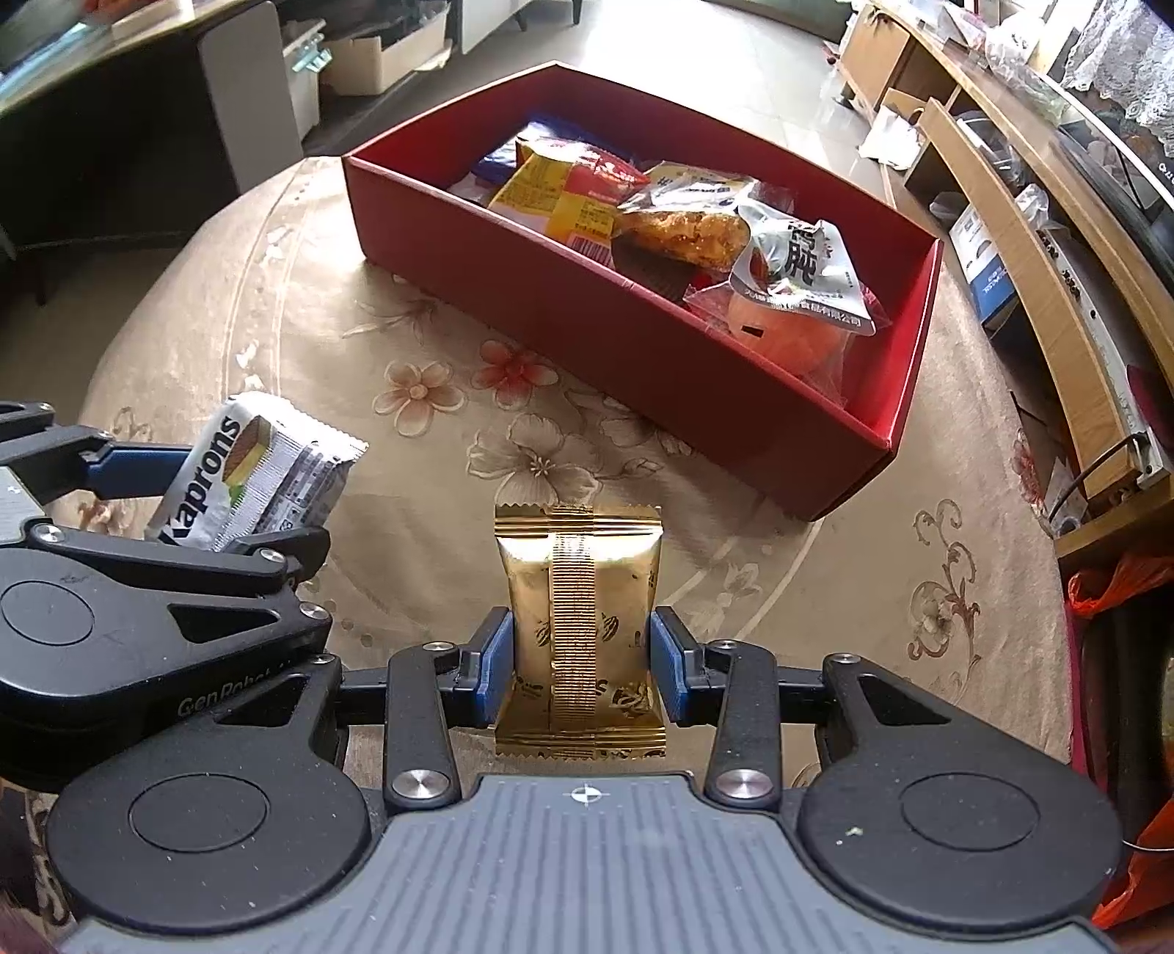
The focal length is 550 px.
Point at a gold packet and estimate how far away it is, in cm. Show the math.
Pixel: (580, 624)
Edges: (576, 506), (579, 758)
Span in pixels = sqrt((579 - 576)**2 + (758 - 506)**2) = 252 px
Actual span ~ 6.8 cm
Distance = focal length * actual span / span in pixels = 550 * 6.8 / 252 = 14.8 cm
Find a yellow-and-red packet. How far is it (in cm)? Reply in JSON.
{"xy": [566, 199], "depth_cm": 23.5}
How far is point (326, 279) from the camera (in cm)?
26.2
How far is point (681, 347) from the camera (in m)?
0.195
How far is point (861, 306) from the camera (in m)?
0.209
